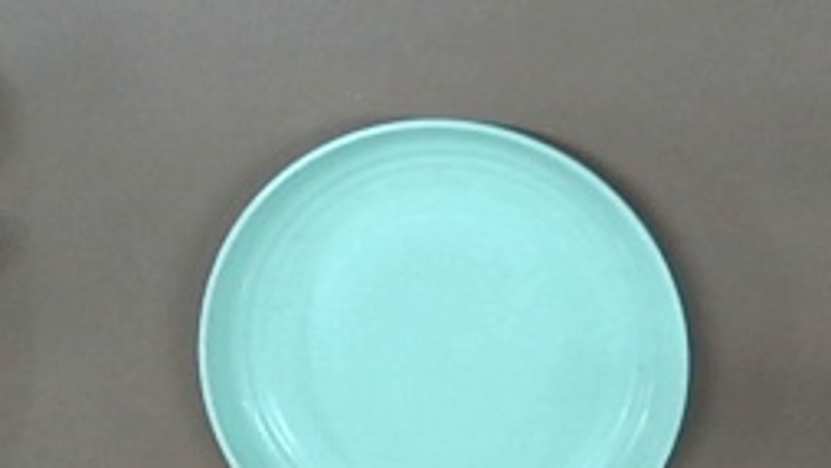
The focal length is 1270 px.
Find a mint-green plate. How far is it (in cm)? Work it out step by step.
Pixel: (446, 335)
Edge pixels: (201, 356), (685, 356)
Size in the image = 685 - 201 = 484 px
True size ~ 19.8 cm
Depth = focal length * true size / size in the image = 1270 * 19.8 / 484 = 52.0 cm
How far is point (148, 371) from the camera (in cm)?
55.1
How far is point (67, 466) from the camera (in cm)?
56.7
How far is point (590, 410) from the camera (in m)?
0.533
